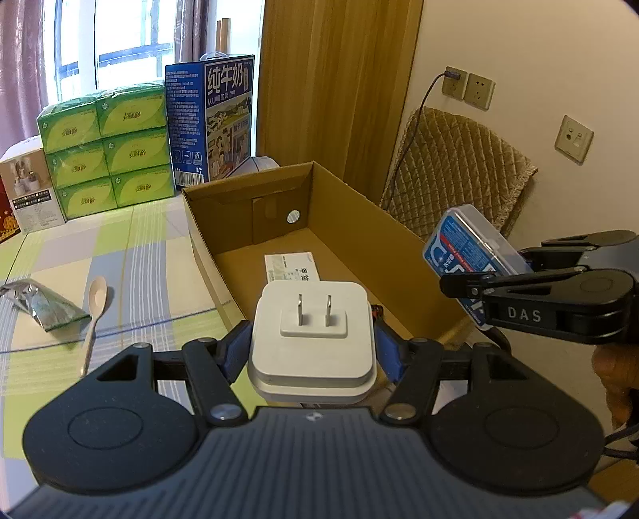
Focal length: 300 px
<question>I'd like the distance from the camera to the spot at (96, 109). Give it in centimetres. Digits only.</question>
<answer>38.4</answer>
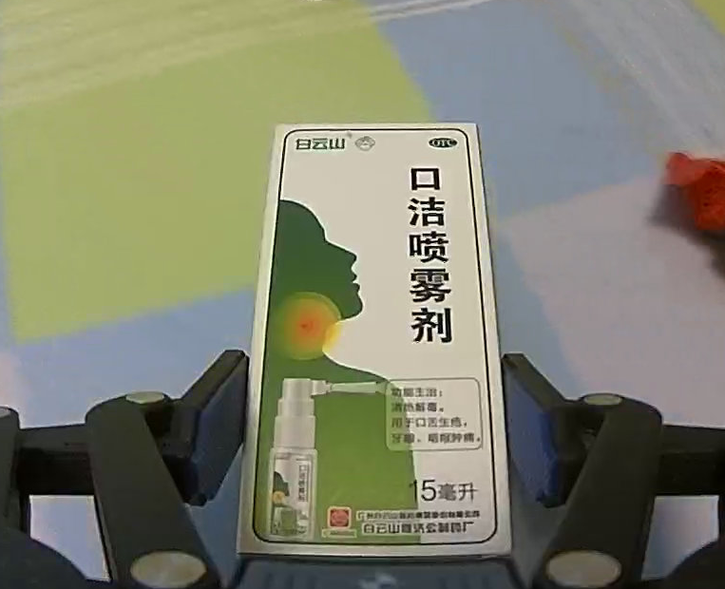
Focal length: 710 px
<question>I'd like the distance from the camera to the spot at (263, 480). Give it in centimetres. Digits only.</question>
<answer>12.6</answer>
